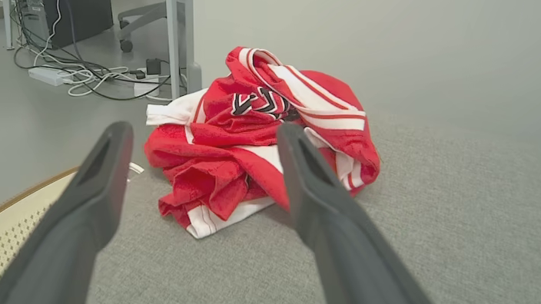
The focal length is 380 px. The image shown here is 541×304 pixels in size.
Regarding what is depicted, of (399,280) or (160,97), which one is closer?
(399,280)

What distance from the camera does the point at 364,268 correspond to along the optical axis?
6.9 cm

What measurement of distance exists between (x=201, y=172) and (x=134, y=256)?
0.081m

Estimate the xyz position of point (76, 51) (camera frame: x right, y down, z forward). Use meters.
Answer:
(-0.949, -0.491, 1.687)

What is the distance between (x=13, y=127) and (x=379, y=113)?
3.744ft

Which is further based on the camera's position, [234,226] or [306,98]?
[306,98]

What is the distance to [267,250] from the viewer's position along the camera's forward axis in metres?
0.289

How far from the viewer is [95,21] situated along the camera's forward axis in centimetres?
185.4

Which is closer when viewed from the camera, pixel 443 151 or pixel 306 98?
pixel 306 98

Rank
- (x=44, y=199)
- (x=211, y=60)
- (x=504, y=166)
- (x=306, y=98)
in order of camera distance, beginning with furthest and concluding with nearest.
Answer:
(x=211, y=60)
(x=44, y=199)
(x=504, y=166)
(x=306, y=98)

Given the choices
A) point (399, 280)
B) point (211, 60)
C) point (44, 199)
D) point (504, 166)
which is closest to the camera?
point (399, 280)

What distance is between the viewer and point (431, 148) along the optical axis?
16.72 inches

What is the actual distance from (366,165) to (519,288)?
0.403 feet

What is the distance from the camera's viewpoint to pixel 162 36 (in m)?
1.850

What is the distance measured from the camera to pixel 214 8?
882 millimetres

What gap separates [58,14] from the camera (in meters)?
1.626

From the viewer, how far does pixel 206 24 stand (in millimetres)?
913

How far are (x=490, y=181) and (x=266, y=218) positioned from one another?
0.214 metres

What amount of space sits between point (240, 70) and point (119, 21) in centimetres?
191.9

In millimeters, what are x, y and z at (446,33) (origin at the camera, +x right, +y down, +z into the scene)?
(312, -213, 695)

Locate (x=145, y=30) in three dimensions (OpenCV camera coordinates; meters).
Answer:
(-0.687, -0.672, 1.948)

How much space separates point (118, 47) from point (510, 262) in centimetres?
180.9

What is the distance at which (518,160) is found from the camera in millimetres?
420
